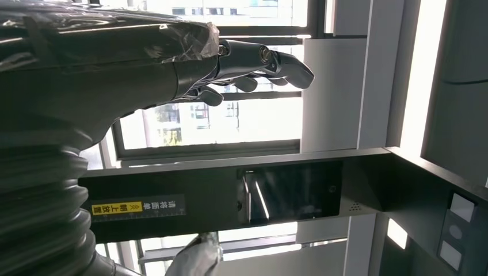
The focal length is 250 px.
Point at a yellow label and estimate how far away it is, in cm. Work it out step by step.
Location: (124, 207)
Endpoints: (91, 210), (141, 206)
Size in pixels = sqrt((141 - 91)^2 + (210 - 206)^2) = 50 px
True size ≈ 9.9 cm
Depth = focal length * true size / size in pixels = 250 * 9.9 / 50 = 49.5 cm
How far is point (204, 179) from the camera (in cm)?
50.3
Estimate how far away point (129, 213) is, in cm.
51.0
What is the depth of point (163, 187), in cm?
50.1
